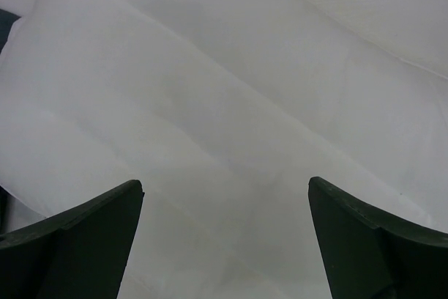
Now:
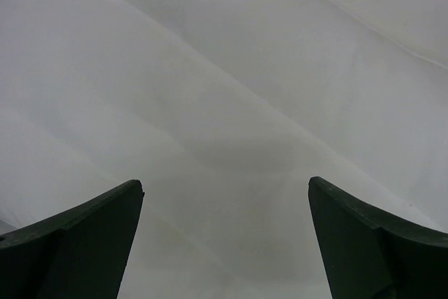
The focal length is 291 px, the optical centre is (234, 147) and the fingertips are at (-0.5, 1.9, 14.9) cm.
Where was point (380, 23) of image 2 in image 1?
[371, 33]
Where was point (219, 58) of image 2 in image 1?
[226, 63]
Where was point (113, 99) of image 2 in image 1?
[133, 99]
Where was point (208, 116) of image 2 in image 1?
[217, 114]
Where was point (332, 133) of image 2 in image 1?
[328, 128]
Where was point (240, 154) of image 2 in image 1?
[245, 148]
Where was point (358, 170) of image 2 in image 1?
[352, 162]
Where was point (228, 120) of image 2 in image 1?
[234, 117]
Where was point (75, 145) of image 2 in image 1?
[98, 141]
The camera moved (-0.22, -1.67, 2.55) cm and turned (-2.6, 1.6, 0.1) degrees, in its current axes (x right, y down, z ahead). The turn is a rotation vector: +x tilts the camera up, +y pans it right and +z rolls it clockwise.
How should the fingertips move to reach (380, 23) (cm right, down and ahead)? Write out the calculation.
Same point in image 1: (371, 33)
Lens distortion: small
Without the rotation = (371, 33) rotated by (2.6, -1.6, -0.1) degrees = (363, 19)
Disparity in x = 363 − 380 = -17 px
Pixels from centre = 363 − 234 = 129 px
Depth = (focal length × move right − pixels from centre × move ahead) / disparity = (291 × (-0.22) − 129 × 2.55) / (-17) = (-64.02 − 328.95) / (-17) = -392.97 / (-17) = 23.1 cm
Right of the camera = (x − centre x) × depth / focal length = (380 − 234) × 23.1 / 291 = 11.6 cm
Down from the camera = (y − centre y) × depth / focal length = (23 − 147) × 23.1 / 291 = -9.8 cm
From the fingertips = (right, down, depth) − fingertips = (11.6, -9.8, 23.1) − (-0.5, 1.9, 14.9) = (12.1, -11.7, 8.2) cm
Is that point where the fingertips would close? no
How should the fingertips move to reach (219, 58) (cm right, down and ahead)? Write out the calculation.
Same point in image 1: (226, 63)
Lens distortion: small
Without the rotation = (226, 63) rotated by (2.6, -1.6, -0.1) degrees = (218, 48)
Disparity in y = 48 − 58 = -10 px
Pixels from centre = 48 − 147 = -99 px
Depth = (focal length × move down − pixels from centre × move ahead) / disparity = (291 × (-1.67) − (-99) × 2.55) / (-10) = (-485.97 − (-252.45)) / (-10) = -233.52 / (-10) = 23.4 cm
Right of the camera = (x − centre x) × depth / focal length = (219 − 234) × 23.4 / 291 = -1.2 cm
Down from the camera = (y − centre y) × depth / focal length = (58 − 147) × 23.4 / 291 = -7.2 cm
From the fingertips = (right, down, depth) − fingertips = (-1.2, -7.2, 23.4) − (-0.5, 1.9, 14.9) = (-0.7, -9.1, 8.5) cm
Is that point where the fingertips would close? no
